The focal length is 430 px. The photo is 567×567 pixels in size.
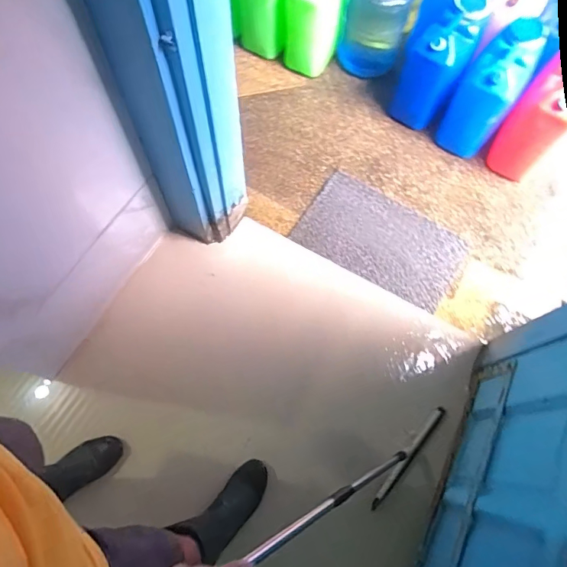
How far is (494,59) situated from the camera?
4.738 ft

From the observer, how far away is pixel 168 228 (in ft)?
4.464

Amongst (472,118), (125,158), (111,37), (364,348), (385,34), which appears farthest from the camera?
(385,34)

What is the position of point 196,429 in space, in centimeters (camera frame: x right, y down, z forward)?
(-26.5, 44.0, 128.6)

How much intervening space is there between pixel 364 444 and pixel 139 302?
84.6 centimetres

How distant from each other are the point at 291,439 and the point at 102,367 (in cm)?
66.5

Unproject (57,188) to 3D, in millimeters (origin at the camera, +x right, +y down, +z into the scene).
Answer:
(-469, -198, 884)

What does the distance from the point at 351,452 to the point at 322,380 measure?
0.739ft

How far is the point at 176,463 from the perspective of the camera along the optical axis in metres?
1.199

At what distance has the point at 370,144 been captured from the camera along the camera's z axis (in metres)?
1.751

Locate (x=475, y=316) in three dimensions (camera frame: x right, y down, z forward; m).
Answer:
(0.689, 0.119, 1.526)

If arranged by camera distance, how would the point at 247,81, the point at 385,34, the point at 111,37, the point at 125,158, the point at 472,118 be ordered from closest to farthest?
the point at 111,37 < the point at 125,158 < the point at 472,118 < the point at 385,34 < the point at 247,81

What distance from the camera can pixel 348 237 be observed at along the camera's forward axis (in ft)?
5.265

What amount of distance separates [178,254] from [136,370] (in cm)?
40.3

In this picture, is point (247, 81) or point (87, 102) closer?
point (87, 102)

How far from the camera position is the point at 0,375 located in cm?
140.5

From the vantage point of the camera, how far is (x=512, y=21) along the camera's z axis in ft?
4.951

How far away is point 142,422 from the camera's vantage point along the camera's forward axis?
4.373 feet

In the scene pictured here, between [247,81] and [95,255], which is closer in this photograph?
[95,255]

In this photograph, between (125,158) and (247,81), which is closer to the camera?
(125,158)

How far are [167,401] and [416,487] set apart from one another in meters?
0.773

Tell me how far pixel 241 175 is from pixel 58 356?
728 millimetres

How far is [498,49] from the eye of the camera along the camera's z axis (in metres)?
1.475
